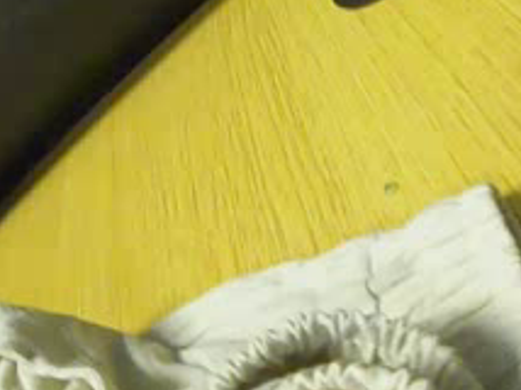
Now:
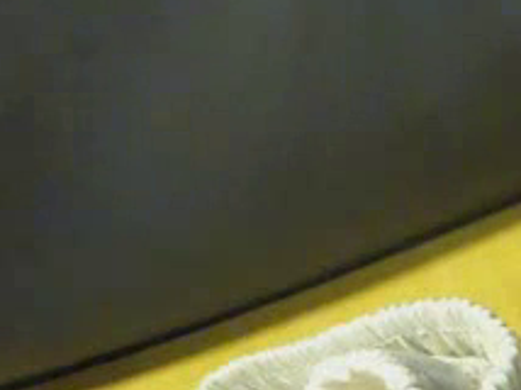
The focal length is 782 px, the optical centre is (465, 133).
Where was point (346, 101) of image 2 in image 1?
out of view
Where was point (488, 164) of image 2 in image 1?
[52, 34]
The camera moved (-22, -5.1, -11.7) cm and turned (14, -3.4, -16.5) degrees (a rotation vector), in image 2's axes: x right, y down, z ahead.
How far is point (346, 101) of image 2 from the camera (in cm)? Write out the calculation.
Same point in image 1: out of view, so can't triangulate
Depth ≈ 50.3 cm
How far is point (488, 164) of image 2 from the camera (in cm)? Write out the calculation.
Same point in image 1: (52, 34)
Lens distortion: too large to triangulate
Depth ≈ 55.5 cm
